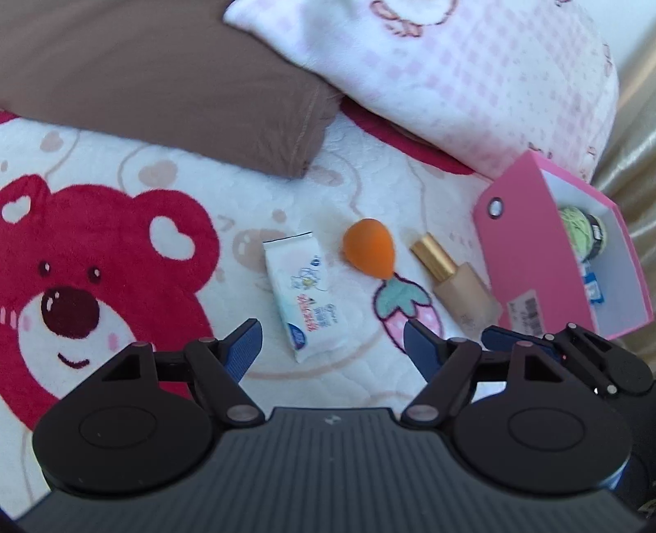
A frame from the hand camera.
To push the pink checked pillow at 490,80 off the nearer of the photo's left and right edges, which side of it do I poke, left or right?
Left

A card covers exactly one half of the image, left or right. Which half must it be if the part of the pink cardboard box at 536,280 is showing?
Left

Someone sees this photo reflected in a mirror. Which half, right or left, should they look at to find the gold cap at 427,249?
Left

